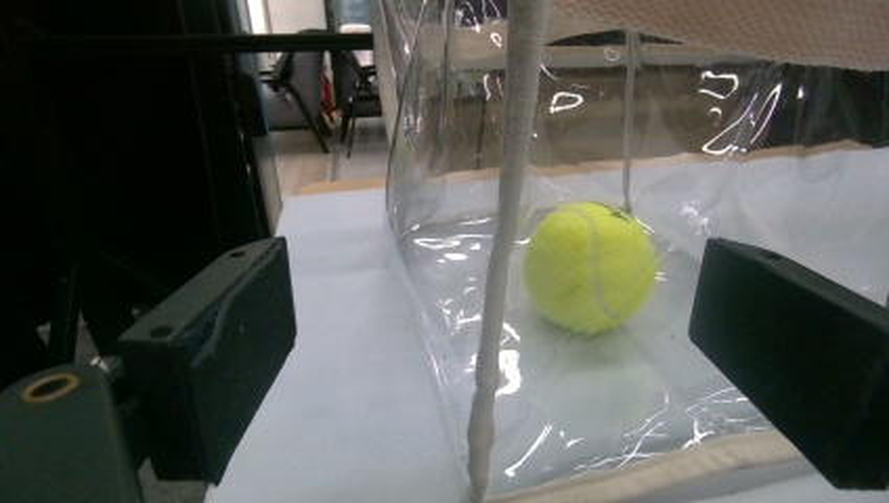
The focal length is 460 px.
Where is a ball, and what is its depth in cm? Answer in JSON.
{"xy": [590, 267], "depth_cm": 22.3}
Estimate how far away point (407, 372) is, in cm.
21.9
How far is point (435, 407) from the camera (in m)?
0.20
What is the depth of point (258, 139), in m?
1.25
